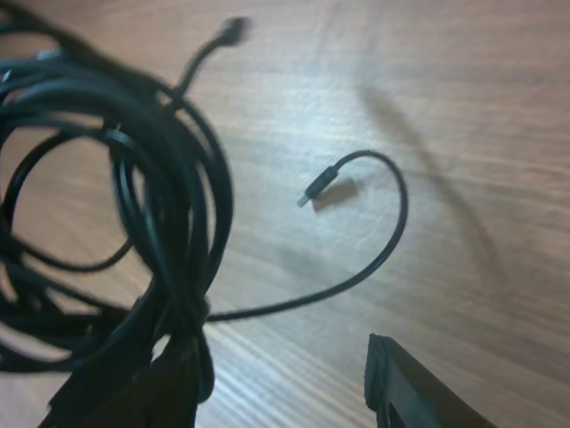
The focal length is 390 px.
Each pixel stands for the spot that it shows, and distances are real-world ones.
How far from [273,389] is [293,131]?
17.1 cm

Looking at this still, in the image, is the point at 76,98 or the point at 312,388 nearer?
the point at 76,98

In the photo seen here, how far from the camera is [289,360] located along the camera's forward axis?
246mm

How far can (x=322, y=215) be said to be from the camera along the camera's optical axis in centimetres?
24.4

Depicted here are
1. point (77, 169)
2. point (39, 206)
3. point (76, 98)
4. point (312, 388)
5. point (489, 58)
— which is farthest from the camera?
point (39, 206)

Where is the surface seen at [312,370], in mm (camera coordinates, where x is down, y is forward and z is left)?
(96, 235, -17)

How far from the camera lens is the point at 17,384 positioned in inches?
17.82

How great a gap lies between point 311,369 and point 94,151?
324mm

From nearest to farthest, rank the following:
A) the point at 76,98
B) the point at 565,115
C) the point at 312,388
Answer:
1. the point at 76,98
2. the point at 565,115
3. the point at 312,388

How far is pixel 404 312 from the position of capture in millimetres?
208

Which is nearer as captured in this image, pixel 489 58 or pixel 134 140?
pixel 134 140

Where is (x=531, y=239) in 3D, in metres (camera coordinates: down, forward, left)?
(0.012, 0.178, -0.116)

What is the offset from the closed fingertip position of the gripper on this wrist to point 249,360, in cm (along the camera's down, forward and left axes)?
(6.5, 16.8, 2.4)

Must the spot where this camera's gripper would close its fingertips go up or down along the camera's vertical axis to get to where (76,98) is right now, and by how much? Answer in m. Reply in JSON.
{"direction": "up", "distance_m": 0.063}

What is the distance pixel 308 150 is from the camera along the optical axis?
255mm

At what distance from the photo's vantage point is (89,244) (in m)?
0.395

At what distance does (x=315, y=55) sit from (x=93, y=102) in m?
0.197

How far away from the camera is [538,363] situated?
6.75 inches

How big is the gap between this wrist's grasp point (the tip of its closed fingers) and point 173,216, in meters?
0.047

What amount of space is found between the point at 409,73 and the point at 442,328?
0.470 ft

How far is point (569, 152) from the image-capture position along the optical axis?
6.83 inches

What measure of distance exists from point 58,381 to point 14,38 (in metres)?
0.500

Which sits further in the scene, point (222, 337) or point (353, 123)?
point (222, 337)

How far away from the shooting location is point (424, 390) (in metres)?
0.065

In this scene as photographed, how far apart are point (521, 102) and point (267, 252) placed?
0.560 ft

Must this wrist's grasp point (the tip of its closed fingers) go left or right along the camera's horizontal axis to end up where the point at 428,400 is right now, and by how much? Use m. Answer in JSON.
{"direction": "right", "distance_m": 0.023}

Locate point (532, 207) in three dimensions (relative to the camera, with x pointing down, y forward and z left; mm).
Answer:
(-3, 180, -117)
